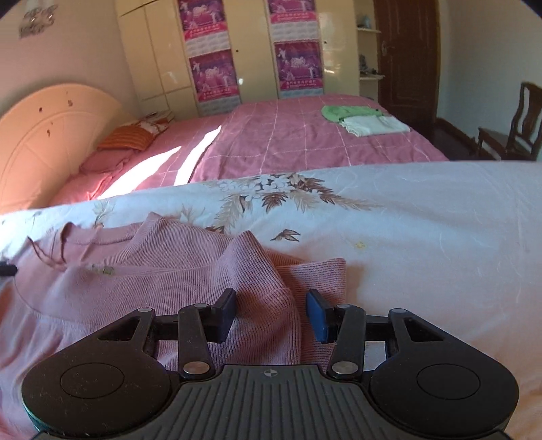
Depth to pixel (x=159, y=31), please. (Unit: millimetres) It's 1503 millimetres away.
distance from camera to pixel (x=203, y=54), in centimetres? Roughly 172.2 centimetres from the viewpoint.
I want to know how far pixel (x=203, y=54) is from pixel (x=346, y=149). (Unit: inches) Best guess: 68.3 inches.
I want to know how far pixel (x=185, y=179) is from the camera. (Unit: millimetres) It's about 944 millimetres away.
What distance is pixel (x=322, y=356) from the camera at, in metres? Estimated at 0.130 metres.
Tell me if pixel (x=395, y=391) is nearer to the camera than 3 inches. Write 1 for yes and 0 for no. 1
